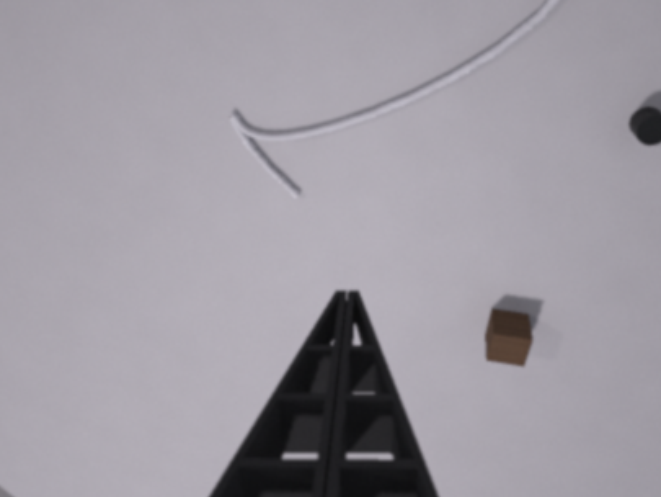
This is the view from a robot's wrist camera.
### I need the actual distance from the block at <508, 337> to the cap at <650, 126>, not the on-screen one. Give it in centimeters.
21.9 cm

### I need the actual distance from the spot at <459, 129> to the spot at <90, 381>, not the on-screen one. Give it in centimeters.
60.8 cm

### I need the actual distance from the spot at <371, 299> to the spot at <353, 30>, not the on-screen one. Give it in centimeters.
26.7 cm

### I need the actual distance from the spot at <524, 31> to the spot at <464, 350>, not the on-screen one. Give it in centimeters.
32.7 cm

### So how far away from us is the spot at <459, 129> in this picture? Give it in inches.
15.1 in

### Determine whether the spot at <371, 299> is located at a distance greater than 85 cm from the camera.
no

